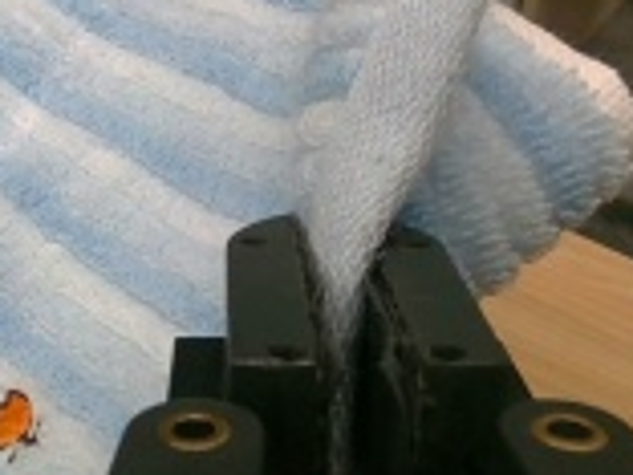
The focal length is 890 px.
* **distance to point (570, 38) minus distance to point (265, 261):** 158.2 centimetres.
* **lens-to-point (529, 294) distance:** 43.6 centimetres.
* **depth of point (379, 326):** 9.0 centimetres.
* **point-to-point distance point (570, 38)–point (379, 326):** 169.7 centimetres.
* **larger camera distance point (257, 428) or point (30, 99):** Point (30, 99).
